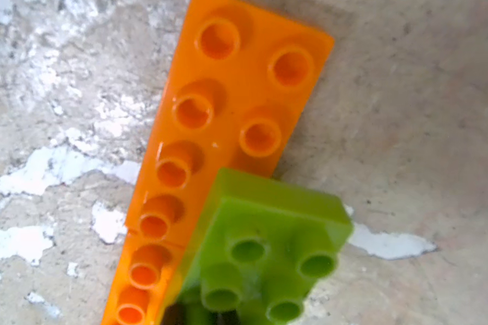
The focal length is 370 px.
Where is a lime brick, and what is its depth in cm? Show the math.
Position in the image: (274, 237)
Edges: (190, 262), (304, 302)
Apparent size = √((304 - 190)² + (302 - 262)²) = 121 px
Physical size ≈ 2.8 cm
Depth = focal length × physical size / apparent size = 370 × 2.8 / 121 = 8.6 cm
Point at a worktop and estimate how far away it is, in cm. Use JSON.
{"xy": [467, 158], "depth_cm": 9.7}
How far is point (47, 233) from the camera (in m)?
0.12
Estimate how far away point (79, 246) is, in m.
0.12
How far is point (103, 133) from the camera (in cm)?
10.1
